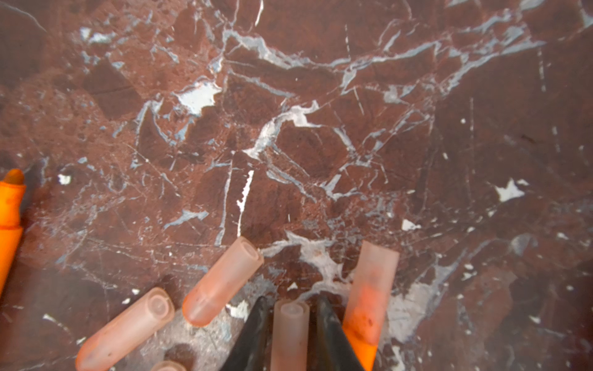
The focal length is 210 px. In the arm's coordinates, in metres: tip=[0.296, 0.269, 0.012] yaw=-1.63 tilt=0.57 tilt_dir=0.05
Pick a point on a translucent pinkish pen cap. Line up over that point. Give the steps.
Translucent pinkish pen cap: at (239, 262)
Spot straight below the gripper: (286, 306)
Error right in the picture ≈ -0.018 m
Error up in the picture ≈ 0.021 m
Picture right, in the arm's axes = (cos(yaw), sin(yaw)) = (cos(-1.63), sin(-1.63)) = (-0.059, -0.998)
Picture up, in the arm's axes = (-sin(yaw), cos(yaw)) = (0.998, -0.059)
Move = error right × picture right + error up × picture up = -0.018 × (-0.059, -0.998) + 0.021 × (0.998, -0.059) = (0.022, 0.017) m
New position = tip + move = (0.296, 0.269) + (0.022, 0.017) = (0.318, 0.286) m
Distance to move = √(0.022² + 0.017²) = 0.028 m
Already lined up (within 0.02 m)? 0.028 ≥ 0.02, so no
